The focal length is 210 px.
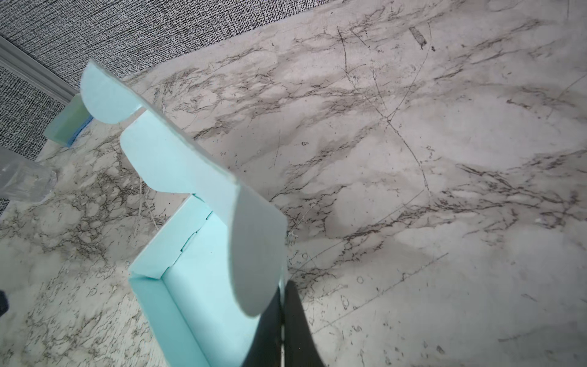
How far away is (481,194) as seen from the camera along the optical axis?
18.0 cm

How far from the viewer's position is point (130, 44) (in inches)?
19.60

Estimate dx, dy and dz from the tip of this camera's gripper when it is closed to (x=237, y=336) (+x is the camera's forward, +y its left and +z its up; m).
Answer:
(0.101, 0.044, -0.093)

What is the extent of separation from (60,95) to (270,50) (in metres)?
0.660

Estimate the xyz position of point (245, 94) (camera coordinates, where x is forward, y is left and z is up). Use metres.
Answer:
(0.340, 0.065, 0.126)

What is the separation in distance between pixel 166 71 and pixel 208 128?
0.781 ft

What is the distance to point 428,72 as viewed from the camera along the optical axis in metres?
0.247

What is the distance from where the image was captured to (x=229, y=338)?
0.647ft

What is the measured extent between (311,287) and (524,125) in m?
0.245

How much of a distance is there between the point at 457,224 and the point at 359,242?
0.271ft

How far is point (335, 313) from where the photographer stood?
0.586 feet

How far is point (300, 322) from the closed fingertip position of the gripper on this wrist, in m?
0.028

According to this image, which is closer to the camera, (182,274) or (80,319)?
(182,274)

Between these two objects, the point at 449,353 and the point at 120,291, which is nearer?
the point at 449,353

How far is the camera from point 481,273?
0.524 ft

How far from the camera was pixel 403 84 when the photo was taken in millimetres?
252

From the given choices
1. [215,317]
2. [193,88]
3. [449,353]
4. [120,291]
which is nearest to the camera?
[449,353]

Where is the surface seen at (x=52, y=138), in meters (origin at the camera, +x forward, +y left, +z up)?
(0.436, 0.494, 0.074)

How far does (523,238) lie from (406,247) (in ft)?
0.270

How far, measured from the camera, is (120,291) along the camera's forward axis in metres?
0.259

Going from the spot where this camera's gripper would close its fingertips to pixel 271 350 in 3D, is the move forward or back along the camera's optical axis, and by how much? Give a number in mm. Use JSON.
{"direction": "back", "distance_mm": 36}

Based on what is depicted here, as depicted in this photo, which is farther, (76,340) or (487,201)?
(76,340)

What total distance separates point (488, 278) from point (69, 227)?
54.8 centimetres

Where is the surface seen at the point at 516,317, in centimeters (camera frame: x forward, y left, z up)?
(14.5, -16.4, -9.3)

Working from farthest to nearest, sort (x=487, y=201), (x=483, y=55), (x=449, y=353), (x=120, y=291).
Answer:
(x=120, y=291) → (x=483, y=55) → (x=487, y=201) → (x=449, y=353)

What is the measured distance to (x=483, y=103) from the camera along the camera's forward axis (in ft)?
0.697

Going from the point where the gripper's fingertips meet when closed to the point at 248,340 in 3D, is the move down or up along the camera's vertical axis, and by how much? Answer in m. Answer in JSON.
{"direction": "down", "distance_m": 0.094}
